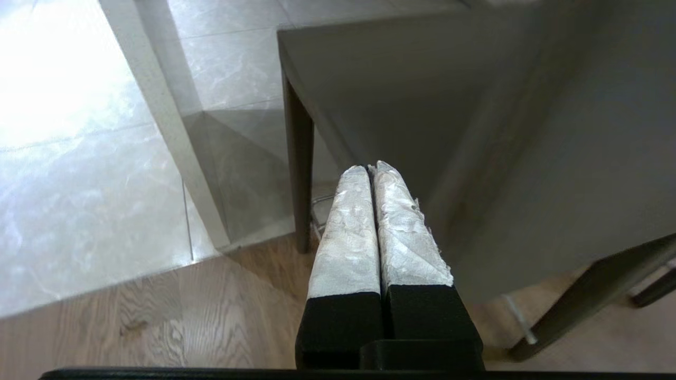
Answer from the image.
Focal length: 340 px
**Question:** Between the spot at pixel 219,209 and the spot at pixel 276,102, which is nearer the lens?
**Answer:** spot at pixel 219,209

**Question:** Between the spot at pixel 203,196 and the spot at pixel 224,36, which is nearer the lens?
**Answer:** spot at pixel 203,196

**Question:** From the camera, how far is the spot at pixel 227,191 (cm)? Leave out the unit.
**Answer:** 100.5

